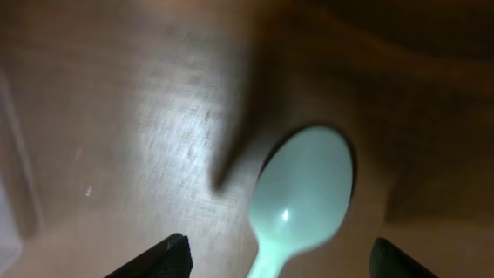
The side-to-side move that centers the gripper on the mint green spoon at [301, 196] is 0.9 centimeters to the right.
The remaining forward travel before the fingers are even with the mint green spoon is 1.0 centimeters.
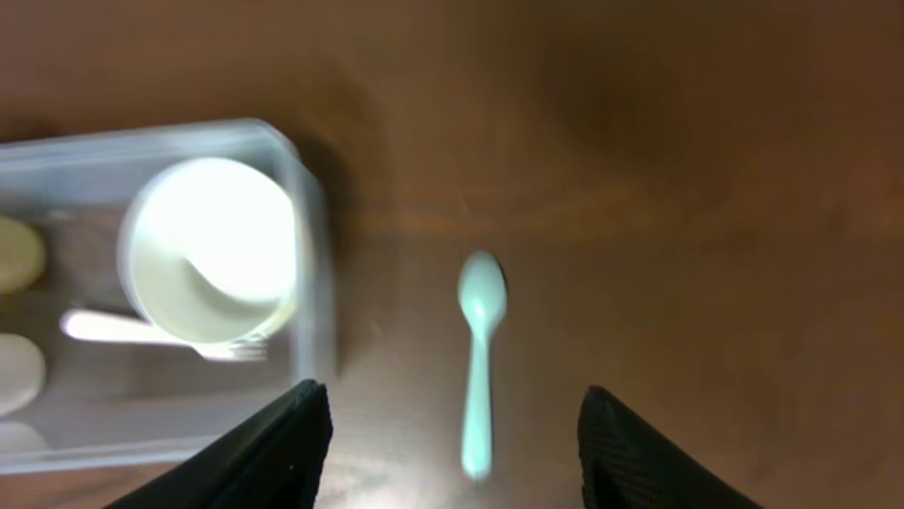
The side-to-side move that centers the gripper on the mint green spoon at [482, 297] is 2.4 centimeters to the right.
The remaining forward travel before the fingers are even with the mint green spoon is 22.1 centimeters.
